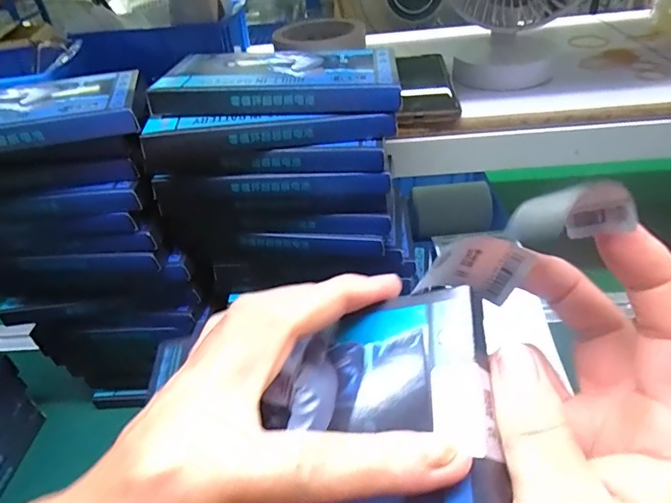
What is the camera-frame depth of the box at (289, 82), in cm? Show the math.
Edges: (147, 89), (399, 82)
Physical size parallel to the image plane ≈ 18.2 cm
Size in the image = √((399 − 147)² + (89 − 82)²) = 252 px
Focal length ≈ 470 px
Depth = focal length × physical size / size in the image = 470 × 18.2 / 252 = 33.9 cm
